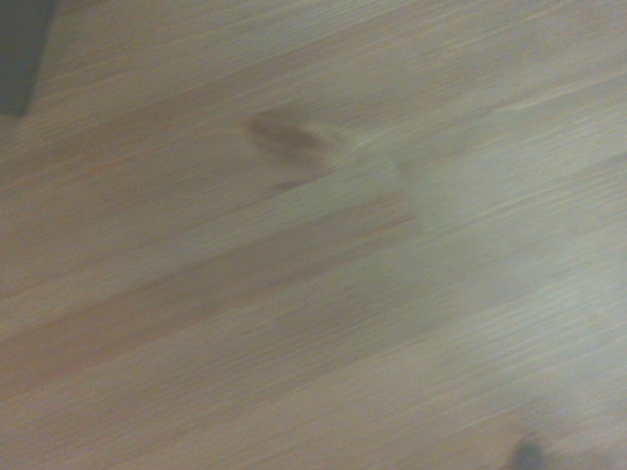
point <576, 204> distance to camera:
32cm
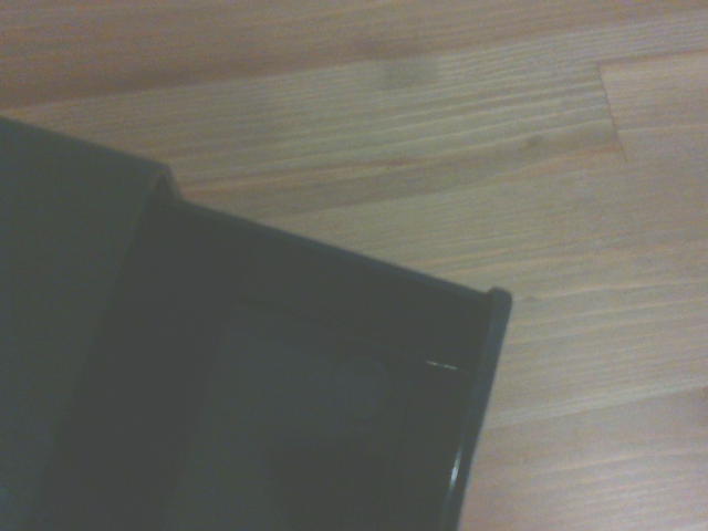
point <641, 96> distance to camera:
29cm
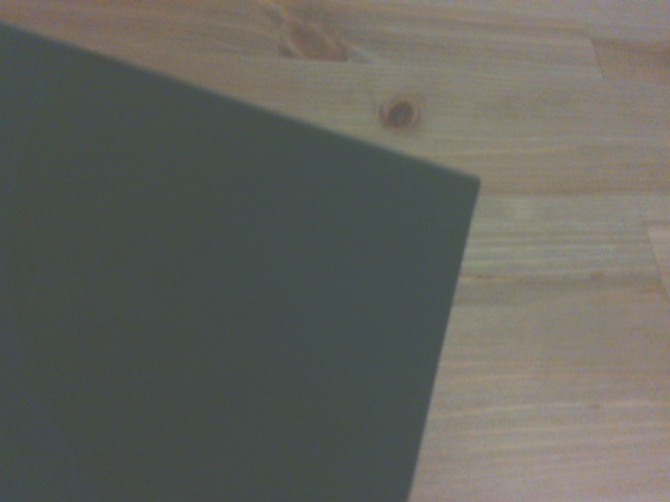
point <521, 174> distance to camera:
32cm
